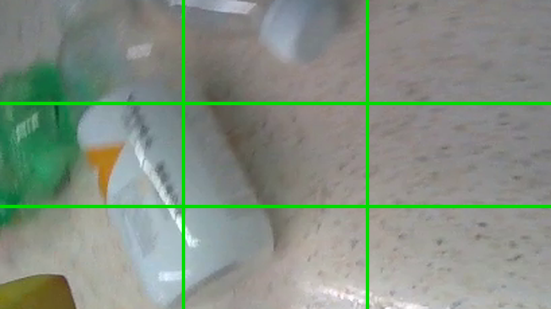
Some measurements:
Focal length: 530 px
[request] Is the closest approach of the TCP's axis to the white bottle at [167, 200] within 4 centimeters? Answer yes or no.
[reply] No.
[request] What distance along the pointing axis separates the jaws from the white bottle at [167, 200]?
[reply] 12.0 centimeters ahead.
